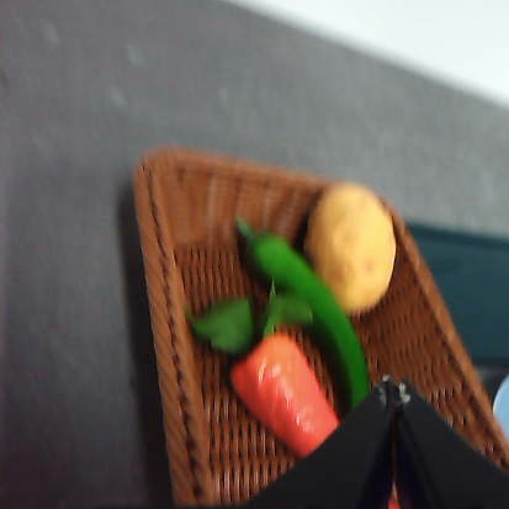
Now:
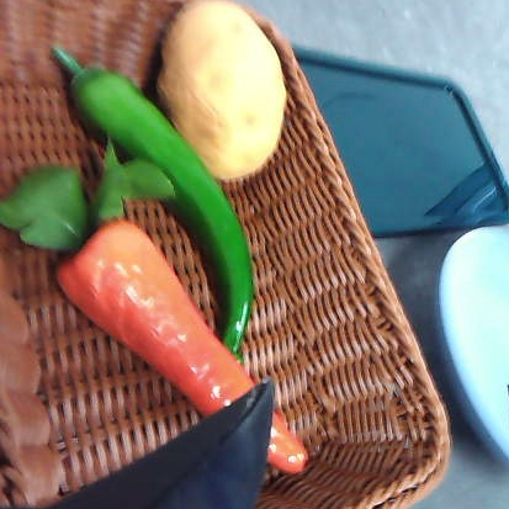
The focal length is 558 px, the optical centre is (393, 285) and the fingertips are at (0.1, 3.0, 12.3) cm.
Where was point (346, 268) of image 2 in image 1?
[445, 381]
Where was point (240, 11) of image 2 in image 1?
[366, 193]
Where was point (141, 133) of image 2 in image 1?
[292, 276]
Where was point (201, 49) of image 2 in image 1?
[337, 219]
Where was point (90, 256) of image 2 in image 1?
[257, 358]
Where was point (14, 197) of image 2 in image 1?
[206, 315]
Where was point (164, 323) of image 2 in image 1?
[304, 412]
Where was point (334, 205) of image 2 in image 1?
[434, 330]
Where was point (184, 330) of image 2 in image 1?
[318, 419]
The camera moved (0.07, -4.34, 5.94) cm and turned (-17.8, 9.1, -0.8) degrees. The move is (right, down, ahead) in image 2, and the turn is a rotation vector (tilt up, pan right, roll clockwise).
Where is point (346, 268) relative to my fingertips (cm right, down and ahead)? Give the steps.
In image 1: (445, 381)
Lens distortion: small
Corrected for the turn = (445, 381) rotated by (17.8, -9.1, 0.8) degrees = (355, 206)
Shift in y = 206 - 268 = -62 px
Pixels from centre = 206 - 285 = -79 px
Depth = (focal length · move down - pixels from centre · move ahead) / shift = (558 · (-4.34) - (-79) · 5.94) / (-62) = (-2421.72 - (-469.26)) / (-62) = -1952.46 / (-62) = 31.5 cm
Right of the camera = (x - centre x) · depth / focal length = (346 - 393) · 31.5 / 558 = -2.7 cm
Down from the camera = (y - centre y) · depth / focal length = (268 - 285) · 31.5 / 558 = -1.0 cm
From the fingertips = (right, down, depth) - fingertips = (-2.7, -1.0, 31.5) - (0.1, 3.0, 12.3) = (-2.8, -4.0, 19.2) cm
If I closed now, would that point be between the fingertips? no
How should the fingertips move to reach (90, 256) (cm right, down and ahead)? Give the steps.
In image 1: (257, 358)
Lens distortion: small
Corrected for the turn = (257, 358) rotated by (17.8, -9.1, 0.8) degrees = (156, 179)
Shift in y = 179 - 256 = -77 px
Pixels from centre = 179 - 285 = -106 px
Depth = (focal length · move down - pixels from centre · move ahead) / shift = (558 · (-4.34) - (-106) · 5.94) / (-77) = (-2421.72 - (-629.64)) / (-77) = -1792.08 / (-77) = 23.3 cm
Right of the camera = (x - centre x) · depth / focal length = (90 - 393) · 23.3 / 558 = -12.7 cm
Down from the camera = (y - centre y) · depth / focal length = (256 - 285) · 23.3 / 558 = -1.2 cm
From the fingertips = (right, down, depth) - fingertips = (-12.7, -1.2, 23.3) - (0.1, 3.0, 12.3) = (-12.8, -4.2, 11.0) cm
If I closed now, would that point be between the fingertips? no
